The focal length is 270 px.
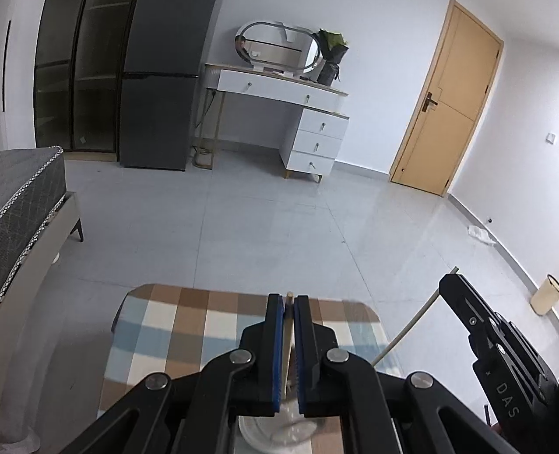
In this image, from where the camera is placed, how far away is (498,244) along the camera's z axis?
2.068m

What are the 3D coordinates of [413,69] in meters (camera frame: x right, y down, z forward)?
(1.190, -1.442, 1.923)

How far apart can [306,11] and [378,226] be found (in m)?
1.720

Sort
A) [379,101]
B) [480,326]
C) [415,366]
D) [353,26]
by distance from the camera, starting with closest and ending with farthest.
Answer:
[480,326] < [415,366] < [353,26] < [379,101]

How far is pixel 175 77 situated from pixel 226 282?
1.194 metres

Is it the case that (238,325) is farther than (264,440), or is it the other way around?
(238,325)

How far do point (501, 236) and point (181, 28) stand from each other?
318.7 cm

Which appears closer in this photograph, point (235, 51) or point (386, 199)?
point (235, 51)

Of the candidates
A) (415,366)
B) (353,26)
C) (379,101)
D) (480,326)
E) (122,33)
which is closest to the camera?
(480,326)

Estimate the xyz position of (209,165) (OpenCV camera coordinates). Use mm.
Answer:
(-494, -440, 1847)

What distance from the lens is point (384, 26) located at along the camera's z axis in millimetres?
1665

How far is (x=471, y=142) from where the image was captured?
2437mm

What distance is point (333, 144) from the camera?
5.989 feet

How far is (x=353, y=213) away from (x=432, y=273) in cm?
67.2

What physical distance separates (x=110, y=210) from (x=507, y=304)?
8.590ft

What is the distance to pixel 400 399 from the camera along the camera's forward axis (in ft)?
0.188

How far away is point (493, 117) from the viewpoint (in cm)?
211.1

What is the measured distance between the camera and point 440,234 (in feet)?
6.460

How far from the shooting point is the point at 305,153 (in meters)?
1.849

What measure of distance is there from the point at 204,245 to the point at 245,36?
1.545 m

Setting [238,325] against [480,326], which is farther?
[238,325]

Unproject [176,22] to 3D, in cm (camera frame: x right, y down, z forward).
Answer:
(-58.4, -115.6, 111.0)

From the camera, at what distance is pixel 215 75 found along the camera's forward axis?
1.410m
